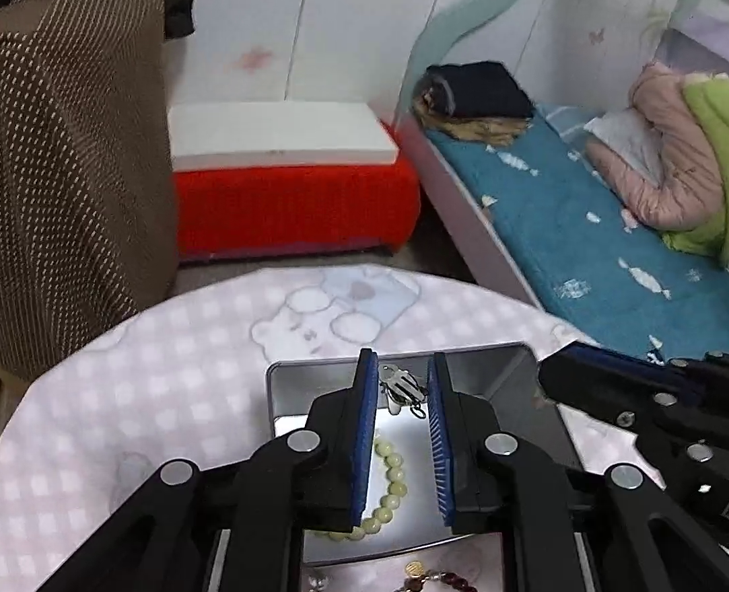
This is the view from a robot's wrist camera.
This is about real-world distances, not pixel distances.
Input: Checking: how far is the point at (168,107) from the point at (313,21)?
Output: about 49.5cm
Input: camera distance: the point at (512,583) less than the point at (533,363)?
Output: yes
Input: the point at (313,21) further from lens than the point at (185,27)
Output: yes
Input: What's the distance from my viewpoint to the point at (168,107)?
Output: about 103.9cm
Input: Quick check: how far is the point at (185,27) from the point at (464,359)?
Output: about 101.8cm
Input: Please tell me the depth of the point at (464,359) as seen from the camera.
Output: about 21.5cm
Input: How far off is the point at (371,213) from whoever took this picture?
Output: about 116.3cm
Input: The point at (512,583) and the point at (371,213): distance?
Output: about 114.9cm
